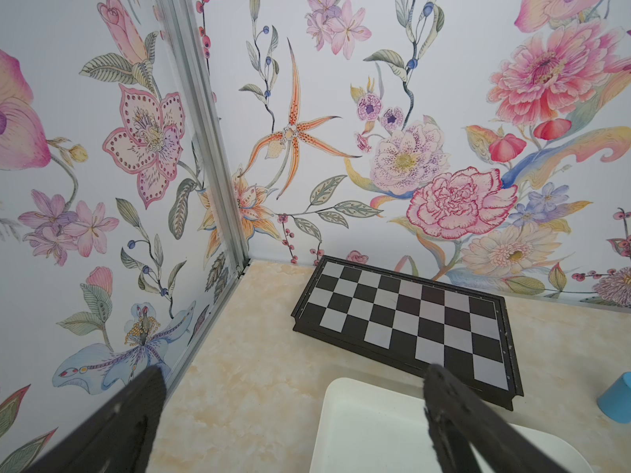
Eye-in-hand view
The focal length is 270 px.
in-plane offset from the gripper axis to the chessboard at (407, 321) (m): right 0.176, then down 0.218
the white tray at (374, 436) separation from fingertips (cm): 31.6
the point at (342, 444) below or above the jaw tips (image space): below
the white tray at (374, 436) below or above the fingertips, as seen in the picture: below
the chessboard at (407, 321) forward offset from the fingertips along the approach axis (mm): 249
